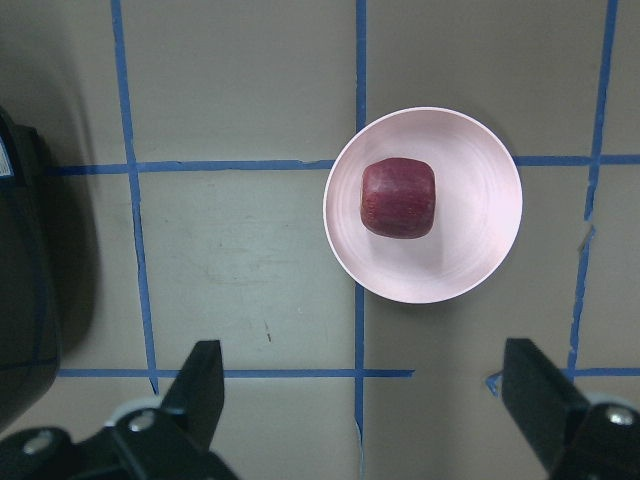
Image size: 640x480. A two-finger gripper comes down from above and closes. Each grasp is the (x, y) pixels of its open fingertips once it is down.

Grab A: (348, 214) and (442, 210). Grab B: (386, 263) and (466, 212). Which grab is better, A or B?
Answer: A

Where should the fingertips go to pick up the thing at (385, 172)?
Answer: [[349, 197], [441, 198]]

